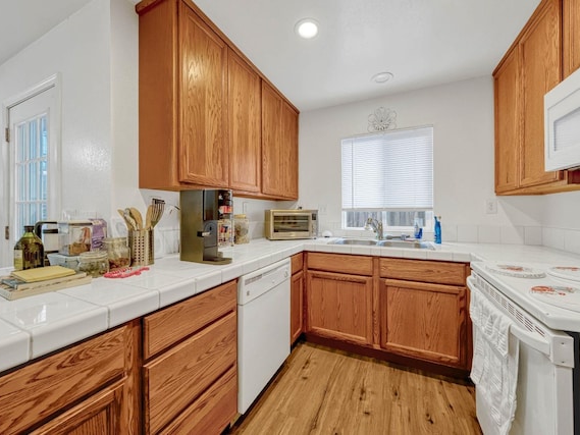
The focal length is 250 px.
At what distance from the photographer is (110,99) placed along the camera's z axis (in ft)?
4.31

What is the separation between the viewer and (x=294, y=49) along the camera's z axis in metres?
1.75

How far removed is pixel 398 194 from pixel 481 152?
0.75 meters

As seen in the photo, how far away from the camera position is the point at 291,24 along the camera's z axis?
1.51 meters

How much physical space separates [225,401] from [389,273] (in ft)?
4.27

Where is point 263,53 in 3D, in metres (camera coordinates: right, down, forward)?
(-0.19, -1.21, 1.81)

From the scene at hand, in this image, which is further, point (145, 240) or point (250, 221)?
point (250, 221)

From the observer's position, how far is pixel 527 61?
154cm

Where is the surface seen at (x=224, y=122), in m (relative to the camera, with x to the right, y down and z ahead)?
(-0.44, -0.65, 1.69)

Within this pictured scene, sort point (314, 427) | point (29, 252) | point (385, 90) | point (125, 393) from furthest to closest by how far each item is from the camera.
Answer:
1. point (385, 90)
2. point (314, 427)
3. point (29, 252)
4. point (125, 393)

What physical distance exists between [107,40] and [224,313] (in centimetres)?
156

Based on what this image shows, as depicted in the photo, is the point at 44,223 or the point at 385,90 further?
the point at 385,90

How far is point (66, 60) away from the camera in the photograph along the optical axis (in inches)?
60.8

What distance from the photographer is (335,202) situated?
2654 mm

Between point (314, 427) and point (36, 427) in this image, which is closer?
point (36, 427)

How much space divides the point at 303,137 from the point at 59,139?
6.79ft

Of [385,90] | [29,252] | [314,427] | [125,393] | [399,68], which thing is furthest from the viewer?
[385,90]

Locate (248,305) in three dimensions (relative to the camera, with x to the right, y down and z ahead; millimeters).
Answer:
(-220, 467, 1312)

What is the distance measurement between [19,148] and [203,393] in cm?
231

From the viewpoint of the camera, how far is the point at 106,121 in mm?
1327

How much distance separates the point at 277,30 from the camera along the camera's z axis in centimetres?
156

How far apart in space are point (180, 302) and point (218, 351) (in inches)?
13.9

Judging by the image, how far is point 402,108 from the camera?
7.70ft
